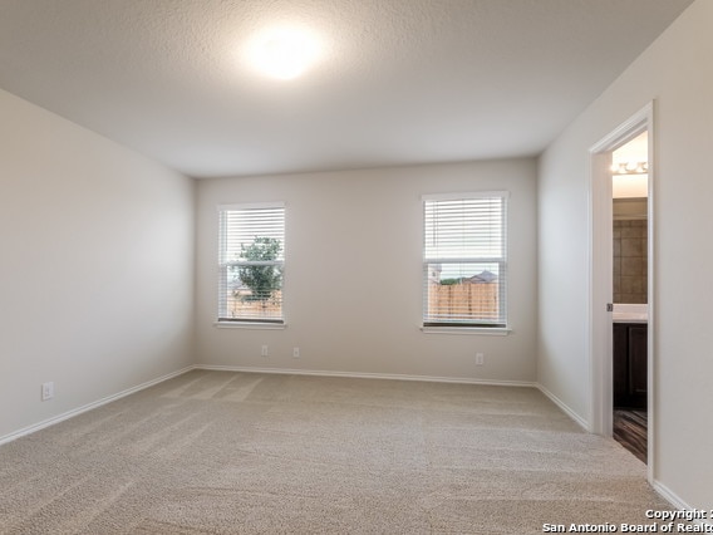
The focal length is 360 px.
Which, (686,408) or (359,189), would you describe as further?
(359,189)

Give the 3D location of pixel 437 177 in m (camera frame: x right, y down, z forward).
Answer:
(0.96, -1.07, 4.36)

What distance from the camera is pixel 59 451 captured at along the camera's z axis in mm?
2420

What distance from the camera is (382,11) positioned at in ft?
6.05

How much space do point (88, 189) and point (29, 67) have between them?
1202mm

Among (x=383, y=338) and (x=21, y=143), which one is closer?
(x=21, y=143)

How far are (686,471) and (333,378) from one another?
317 cm

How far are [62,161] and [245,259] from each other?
222cm

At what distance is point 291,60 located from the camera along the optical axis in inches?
84.6

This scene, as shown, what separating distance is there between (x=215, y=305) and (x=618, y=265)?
4857mm

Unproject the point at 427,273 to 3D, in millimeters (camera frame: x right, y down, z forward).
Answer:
(847, 68, 4396)

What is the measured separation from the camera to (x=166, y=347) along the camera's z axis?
428cm

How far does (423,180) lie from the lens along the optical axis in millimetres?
4386

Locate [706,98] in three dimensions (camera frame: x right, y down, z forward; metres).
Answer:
(1.64, -0.80, 1.78)

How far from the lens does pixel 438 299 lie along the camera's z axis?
439 centimetres

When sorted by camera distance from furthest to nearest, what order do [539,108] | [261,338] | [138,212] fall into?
[261,338] > [138,212] > [539,108]

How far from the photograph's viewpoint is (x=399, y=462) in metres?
2.40

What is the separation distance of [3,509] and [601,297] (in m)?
4.00

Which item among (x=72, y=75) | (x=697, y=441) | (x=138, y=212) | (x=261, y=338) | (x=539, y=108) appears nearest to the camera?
(x=697, y=441)

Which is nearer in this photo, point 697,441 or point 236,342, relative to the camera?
point 697,441

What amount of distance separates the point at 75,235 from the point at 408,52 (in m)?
3.12

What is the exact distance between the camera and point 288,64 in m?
2.16

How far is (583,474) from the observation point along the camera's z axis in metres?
2.29
